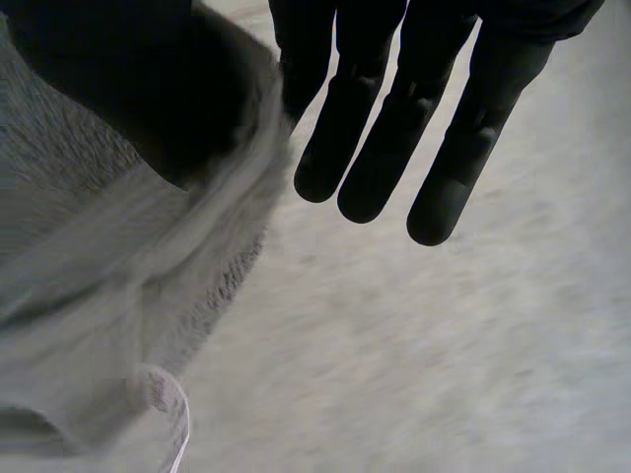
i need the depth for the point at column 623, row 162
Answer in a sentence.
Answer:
The point at column 623, row 162 sits 86.3 cm from the camera.
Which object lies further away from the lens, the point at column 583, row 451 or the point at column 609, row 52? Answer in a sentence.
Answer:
Given the point at column 583, row 451 and the point at column 609, row 52, the farther one from the lens is the point at column 609, row 52.
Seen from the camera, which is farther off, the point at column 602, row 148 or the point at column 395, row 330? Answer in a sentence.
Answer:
In terms of distance to the camera, between the point at column 602, row 148 and the point at column 395, row 330 the larger belongs to the point at column 602, row 148.
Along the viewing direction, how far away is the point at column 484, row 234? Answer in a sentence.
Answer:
The point at column 484, row 234 sits 67.4 cm from the camera.
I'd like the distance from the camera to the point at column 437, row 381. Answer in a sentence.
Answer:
In camera coordinates, the point at column 437, row 381 has a depth of 57.8 cm.
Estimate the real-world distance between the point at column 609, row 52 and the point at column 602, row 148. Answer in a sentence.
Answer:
The 3D distance between the point at column 609, row 52 and the point at column 602, row 148 comes to 28.0 cm.
